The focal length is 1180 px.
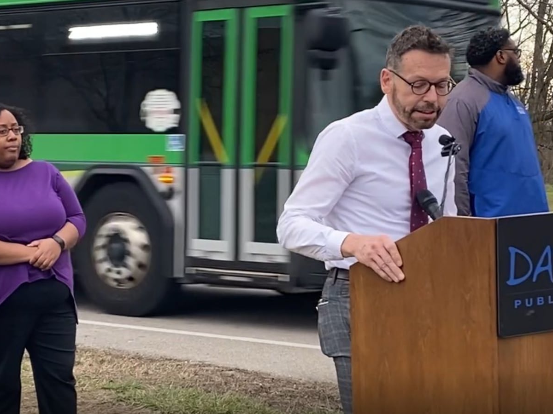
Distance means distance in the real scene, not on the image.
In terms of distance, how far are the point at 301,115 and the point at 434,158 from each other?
5146 millimetres

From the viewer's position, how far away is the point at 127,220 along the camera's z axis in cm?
978

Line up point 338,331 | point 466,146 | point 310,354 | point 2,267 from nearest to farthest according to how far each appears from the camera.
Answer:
point 338,331, point 2,267, point 466,146, point 310,354

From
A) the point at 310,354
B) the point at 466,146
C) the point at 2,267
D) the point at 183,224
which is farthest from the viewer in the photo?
the point at 183,224

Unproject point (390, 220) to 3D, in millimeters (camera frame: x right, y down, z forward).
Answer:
(345, 41, 3564)

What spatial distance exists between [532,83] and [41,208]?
27603 millimetres

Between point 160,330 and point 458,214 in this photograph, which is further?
point 160,330

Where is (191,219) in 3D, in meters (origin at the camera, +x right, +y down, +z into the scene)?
(-0.69, 0.10, 9.49)

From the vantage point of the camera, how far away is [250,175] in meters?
9.13

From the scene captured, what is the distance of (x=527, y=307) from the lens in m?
3.09

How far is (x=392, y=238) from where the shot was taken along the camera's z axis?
11.6ft

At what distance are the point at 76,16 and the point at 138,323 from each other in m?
2.76

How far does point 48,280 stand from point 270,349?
3.53 metres

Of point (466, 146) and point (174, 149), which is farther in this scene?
point (174, 149)

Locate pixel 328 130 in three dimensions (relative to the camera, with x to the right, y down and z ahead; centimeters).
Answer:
(16, -23, 358)

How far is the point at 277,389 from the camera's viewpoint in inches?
256

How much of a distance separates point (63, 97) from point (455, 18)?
3.46 metres

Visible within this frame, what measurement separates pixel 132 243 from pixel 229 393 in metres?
3.65

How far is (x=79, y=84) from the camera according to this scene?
1021 cm

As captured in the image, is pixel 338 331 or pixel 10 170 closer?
pixel 338 331

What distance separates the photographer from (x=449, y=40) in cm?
949

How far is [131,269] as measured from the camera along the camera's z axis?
32.1 feet

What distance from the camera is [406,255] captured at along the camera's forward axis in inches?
125
